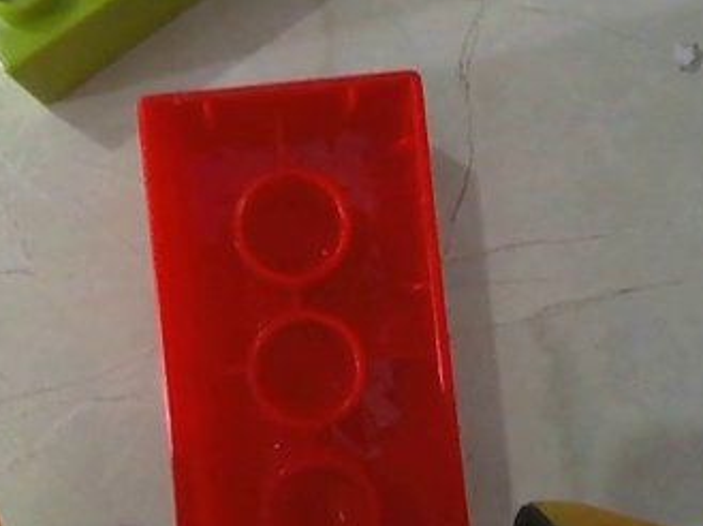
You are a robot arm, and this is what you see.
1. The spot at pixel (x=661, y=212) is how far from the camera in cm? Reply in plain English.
In this image, the depth of the spot at pixel (x=661, y=212) is roughly 12.1 centimeters.
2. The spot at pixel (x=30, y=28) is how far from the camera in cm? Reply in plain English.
In this image, the depth of the spot at pixel (x=30, y=28) is roughly 9.3 centimeters.
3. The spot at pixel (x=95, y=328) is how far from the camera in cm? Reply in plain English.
In this image, the depth of the spot at pixel (x=95, y=328) is roughly 11.2 centimeters.
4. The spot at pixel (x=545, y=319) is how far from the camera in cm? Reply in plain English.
In this image, the depth of the spot at pixel (x=545, y=319) is roughly 11.9 centimeters.
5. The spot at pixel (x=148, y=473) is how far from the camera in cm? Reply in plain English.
In this image, the depth of the spot at pixel (x=148, y=473) is roughly 11.2 centimeters.
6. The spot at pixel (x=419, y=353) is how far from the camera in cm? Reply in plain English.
In this image, the depth of the spot at pixel (x=419, y=353) is roughly 9.4 centimeters.
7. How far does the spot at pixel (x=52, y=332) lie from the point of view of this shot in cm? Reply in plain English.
The spot at pixel (x=52, y=332) appears at a camera distance of 11.1 centimeters.
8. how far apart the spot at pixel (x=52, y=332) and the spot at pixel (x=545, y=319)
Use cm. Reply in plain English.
The distance of the spot at pixel (x=52, y=332) from the spot at pixel (x=545, y=319) is about 6.7 centimeters.
